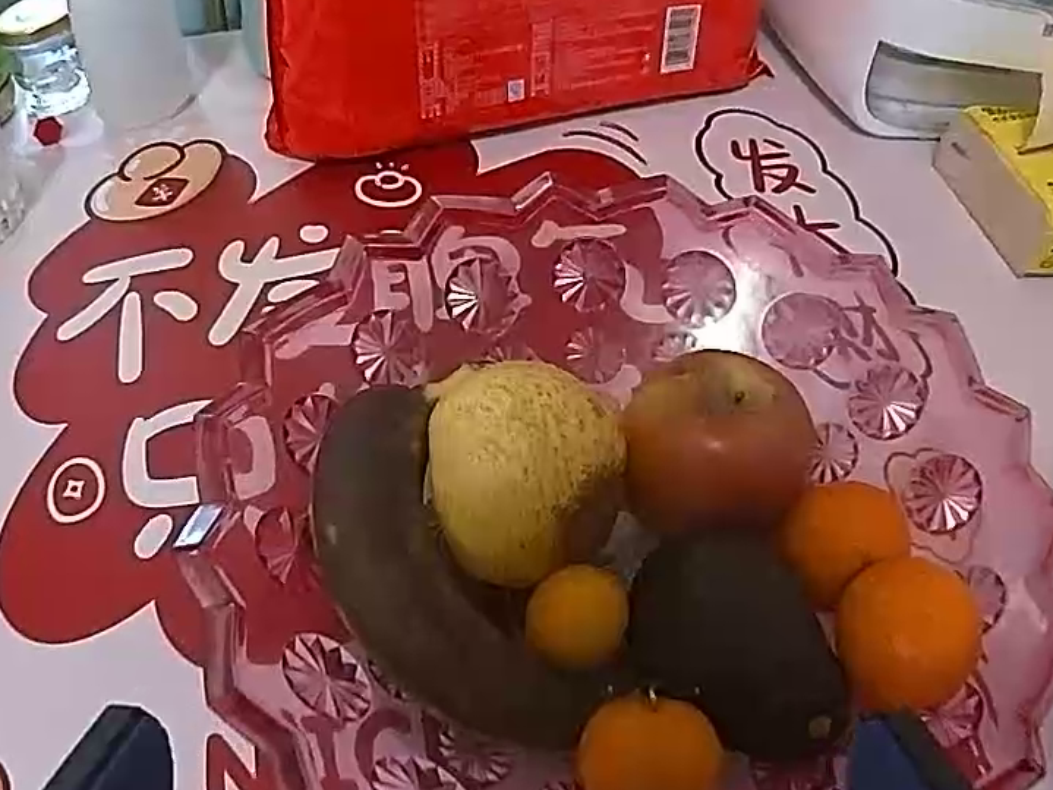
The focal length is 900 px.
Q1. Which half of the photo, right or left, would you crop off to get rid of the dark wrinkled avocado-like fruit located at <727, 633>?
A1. right

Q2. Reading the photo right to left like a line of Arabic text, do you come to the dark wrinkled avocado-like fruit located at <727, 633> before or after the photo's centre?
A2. before

